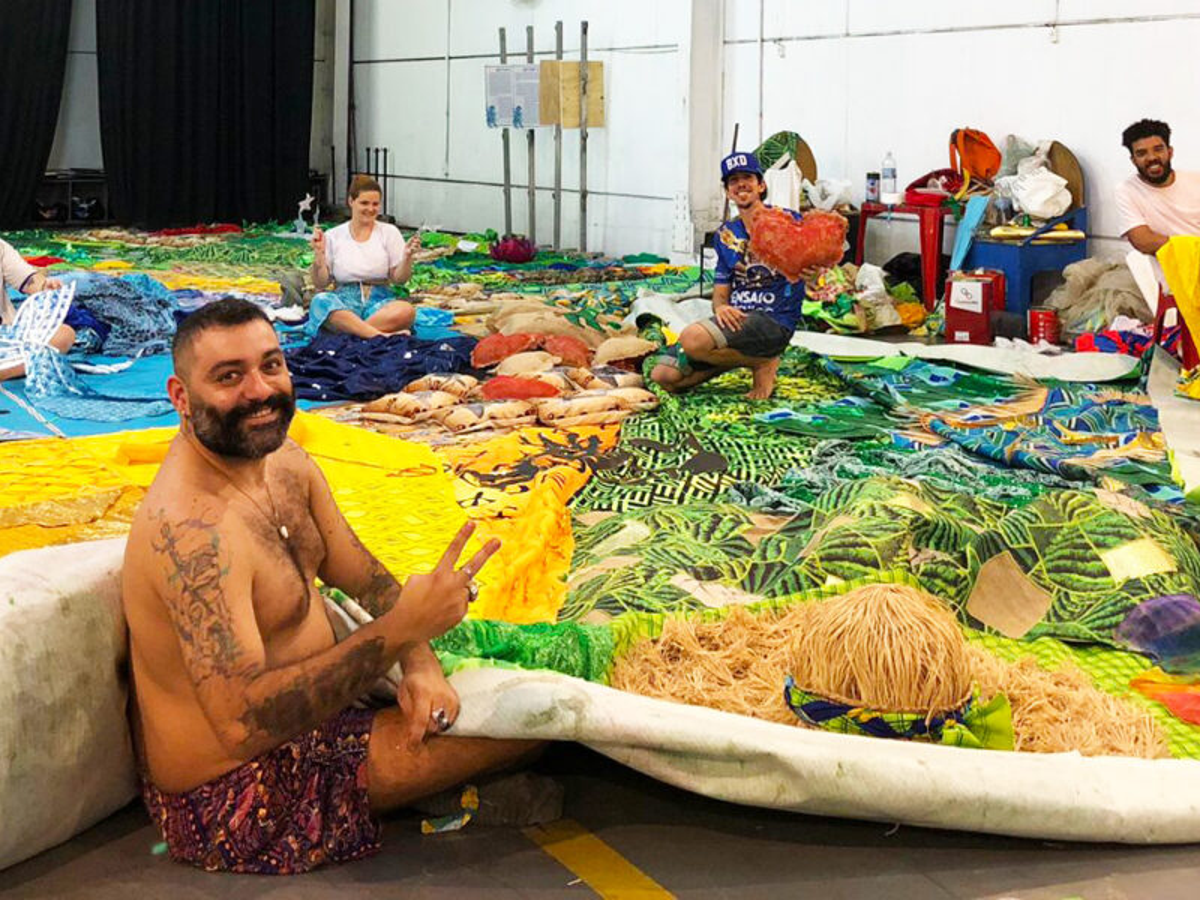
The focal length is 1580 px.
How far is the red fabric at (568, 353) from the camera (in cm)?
847.7
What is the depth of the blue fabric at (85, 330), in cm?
898.4
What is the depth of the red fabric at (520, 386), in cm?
751.2
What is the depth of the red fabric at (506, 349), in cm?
846.1
